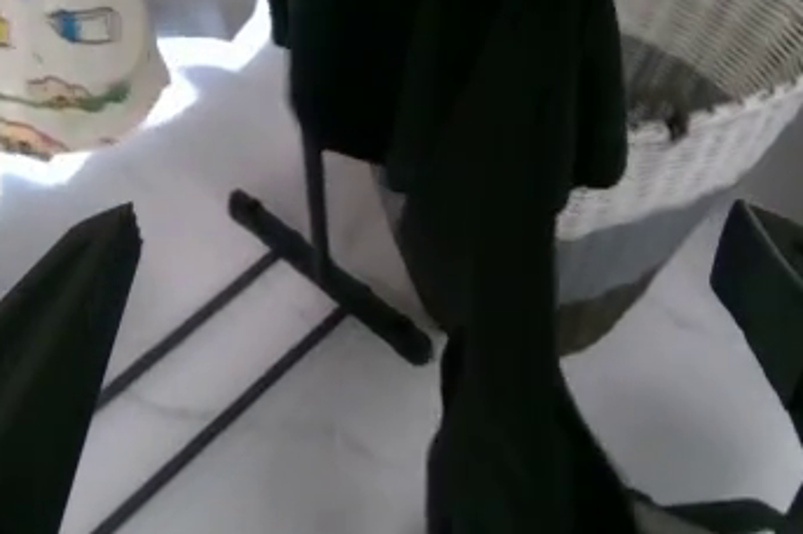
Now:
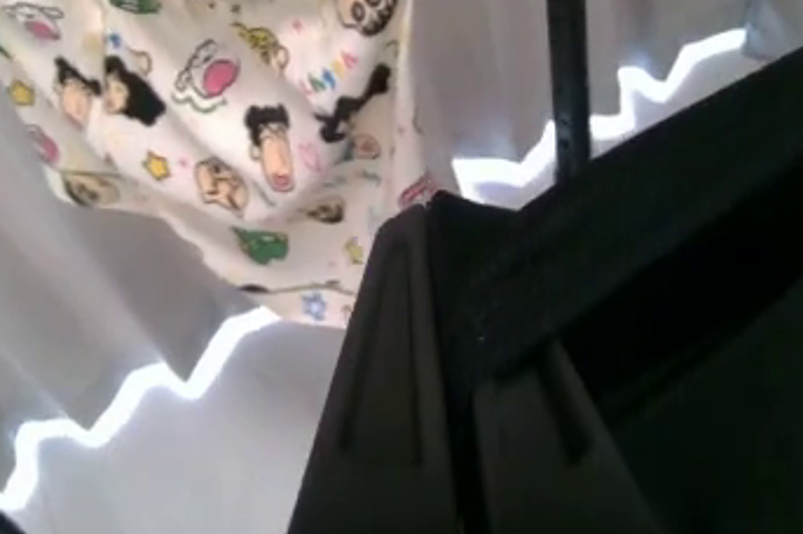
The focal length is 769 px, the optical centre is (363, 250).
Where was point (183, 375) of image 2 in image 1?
out of view
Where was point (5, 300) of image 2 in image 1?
out of view
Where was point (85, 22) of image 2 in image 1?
out of view
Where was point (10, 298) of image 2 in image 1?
out of view
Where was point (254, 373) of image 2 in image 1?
out of view
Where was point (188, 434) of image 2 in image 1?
out of view
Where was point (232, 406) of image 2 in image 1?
out of view
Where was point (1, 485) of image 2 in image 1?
out of view
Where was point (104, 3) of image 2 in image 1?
out of view
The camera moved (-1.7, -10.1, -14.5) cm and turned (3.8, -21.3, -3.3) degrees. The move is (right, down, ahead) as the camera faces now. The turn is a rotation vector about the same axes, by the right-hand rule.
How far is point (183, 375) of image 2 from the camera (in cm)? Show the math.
Match in image 1: out of view, so can't triangulate
Depth ≈ 137.0 cm
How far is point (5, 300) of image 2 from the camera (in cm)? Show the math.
Match in image 1: out of view, so can't triangulate
Depth ≈ 116.8 cm
